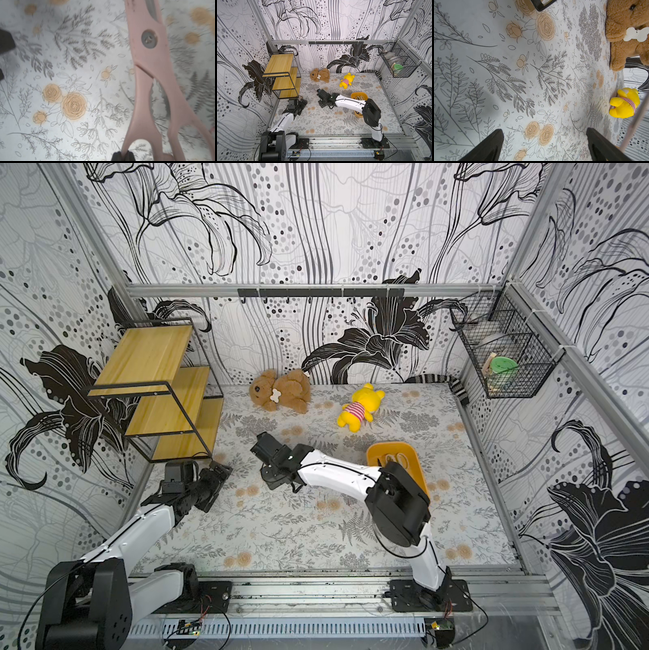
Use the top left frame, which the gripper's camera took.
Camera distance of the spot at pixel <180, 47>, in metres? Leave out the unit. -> 0.183
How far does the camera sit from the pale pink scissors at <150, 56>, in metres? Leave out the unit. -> 0.082
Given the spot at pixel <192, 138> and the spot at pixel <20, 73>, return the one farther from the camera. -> spot at pixel <20, 73>
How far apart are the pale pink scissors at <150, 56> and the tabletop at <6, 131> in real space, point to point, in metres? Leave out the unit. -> 0.238
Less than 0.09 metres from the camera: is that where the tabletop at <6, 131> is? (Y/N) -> N.
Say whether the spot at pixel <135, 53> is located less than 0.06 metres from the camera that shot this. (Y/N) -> N.
